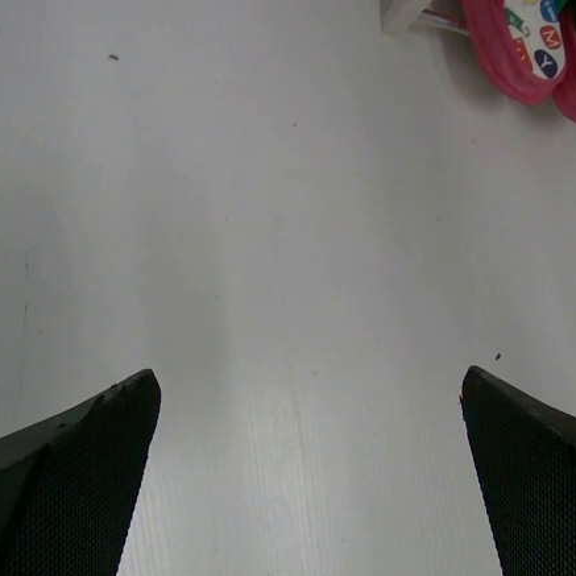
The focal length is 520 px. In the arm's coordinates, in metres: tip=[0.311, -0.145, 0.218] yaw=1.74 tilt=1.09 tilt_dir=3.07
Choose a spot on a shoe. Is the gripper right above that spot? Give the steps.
Shoe: pixel (516, 33)
Spot straight below the gripper: (182, 394)
Gap right in the picture ≈ 0.250 m
Gap up in the picture ≈ 0.291 m
Picture right, in the arm's axes = (cos(yaw), sin(yaw)) = (cos(1.74), sin(1.74)) = (-0.168, 0.986)
Picture up, in the arm's axes = (-sin(yaw), cos(yaw)) = (-0.986, -0.168)
Move = gap right × picture right + gap up × picture up = 0.250 × (-0.168, 0.986) + 0.291 × (-0.986, -0.168) = (-0.329, 0.198) m
Goal = tip + move = (0.311, -0.145) + (-0.329, 0.198) = (-0.018, 0.053) m
Distance to move = √((-0.329)² + 0.198²) = 0.384 m
Lined up (within 0.02 m)? 0.384 ≥ 0.02, so no
